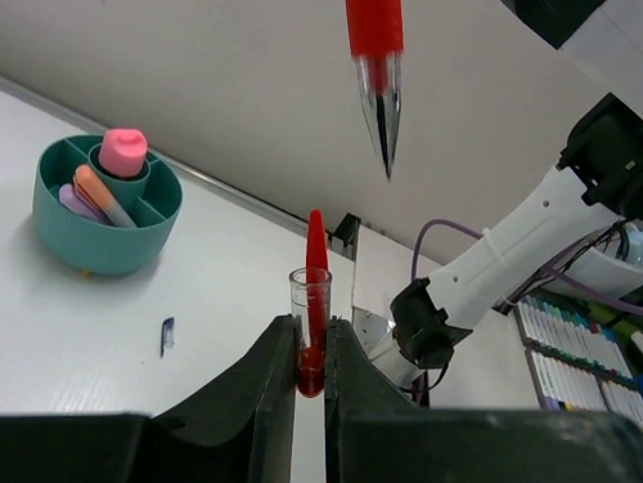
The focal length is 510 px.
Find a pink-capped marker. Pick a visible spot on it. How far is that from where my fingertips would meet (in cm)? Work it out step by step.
Where the fingertips would meet: pixel (308, 330), depth ~ 14.9 cm
Pink-capped marker: pixel (122, 156), depth ~ 49.8 cm
Ahead = object depth - fingertip depth = 49.8 - 14.9 = 34.9 cm
Right of the fingertips ~ -20.0 cm
Down from the fingertips ~ -12.8 cm
Total distance = sqrt(ahead**2 + right**2 + down**2) = sqrt(34.9**2 + (-20.0)**2 + (-12.8)**2) = 42.2 cm
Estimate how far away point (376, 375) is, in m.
0.098
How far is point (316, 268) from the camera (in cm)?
12.6
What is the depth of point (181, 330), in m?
0.576
